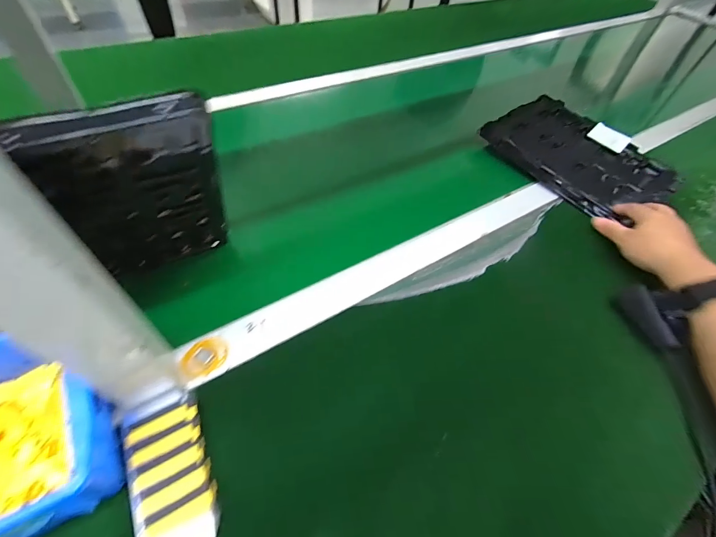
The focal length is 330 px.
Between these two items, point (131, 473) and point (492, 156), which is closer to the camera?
point (131, 473)

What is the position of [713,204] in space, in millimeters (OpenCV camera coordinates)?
(519, -93, 485)

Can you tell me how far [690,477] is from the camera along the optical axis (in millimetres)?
268

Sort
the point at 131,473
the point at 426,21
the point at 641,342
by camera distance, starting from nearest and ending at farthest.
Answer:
the point at 131,473 → the point at 641,342 → the point at 426,21

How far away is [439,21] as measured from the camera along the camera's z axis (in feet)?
3.272

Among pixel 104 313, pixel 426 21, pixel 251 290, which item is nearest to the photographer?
pixel 104 313

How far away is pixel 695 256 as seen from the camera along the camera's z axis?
0.331m

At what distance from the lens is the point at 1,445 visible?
0.234m

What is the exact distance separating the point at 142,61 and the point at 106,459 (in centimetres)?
73.2

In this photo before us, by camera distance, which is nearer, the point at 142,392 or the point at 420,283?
the point at 142,392

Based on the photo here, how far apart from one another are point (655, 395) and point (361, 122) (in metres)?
0.565

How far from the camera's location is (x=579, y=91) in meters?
1.293

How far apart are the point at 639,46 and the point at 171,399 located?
1.703 metres

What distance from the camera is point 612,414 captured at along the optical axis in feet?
1.019

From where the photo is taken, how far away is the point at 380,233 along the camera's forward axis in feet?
2.053

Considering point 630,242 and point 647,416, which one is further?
point 630,242

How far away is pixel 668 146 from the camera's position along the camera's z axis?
0.674m

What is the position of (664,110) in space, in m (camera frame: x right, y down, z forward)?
(1.180, -0.609, 1.279)

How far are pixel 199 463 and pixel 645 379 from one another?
15.81 inches

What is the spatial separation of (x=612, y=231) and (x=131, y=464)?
1.789 ft

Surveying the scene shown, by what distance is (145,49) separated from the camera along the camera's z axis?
0.653 m

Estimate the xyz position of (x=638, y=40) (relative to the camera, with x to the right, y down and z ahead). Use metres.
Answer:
(0.981, -0.799, 1.164)

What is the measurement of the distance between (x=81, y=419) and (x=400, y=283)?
0.290m
